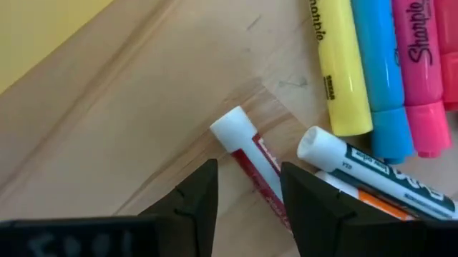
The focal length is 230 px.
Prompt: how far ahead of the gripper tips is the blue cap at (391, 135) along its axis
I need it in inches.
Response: 0.3 in

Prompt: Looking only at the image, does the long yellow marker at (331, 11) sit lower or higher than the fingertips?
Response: higher

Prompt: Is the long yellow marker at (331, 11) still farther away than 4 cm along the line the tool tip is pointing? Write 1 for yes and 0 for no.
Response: 0

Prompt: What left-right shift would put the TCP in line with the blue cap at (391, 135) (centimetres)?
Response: right by 6.8 cm

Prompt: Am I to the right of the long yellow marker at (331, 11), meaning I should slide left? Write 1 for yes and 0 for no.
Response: 0

